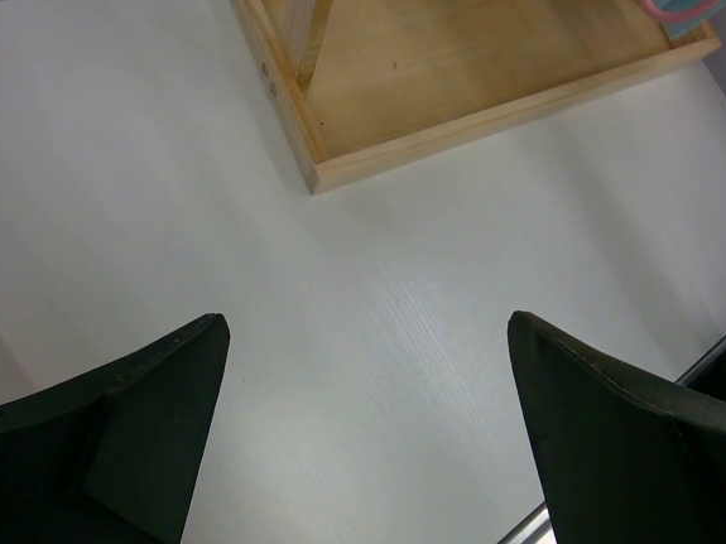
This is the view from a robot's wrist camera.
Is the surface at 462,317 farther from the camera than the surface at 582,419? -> yes
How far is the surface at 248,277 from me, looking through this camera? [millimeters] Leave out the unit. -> 476
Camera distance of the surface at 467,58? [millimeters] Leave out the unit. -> 577
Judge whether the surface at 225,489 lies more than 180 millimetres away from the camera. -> yes
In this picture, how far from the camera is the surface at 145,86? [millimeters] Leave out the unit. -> 481
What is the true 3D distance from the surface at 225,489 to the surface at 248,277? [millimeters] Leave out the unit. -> 192
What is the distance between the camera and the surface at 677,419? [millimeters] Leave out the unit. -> 70
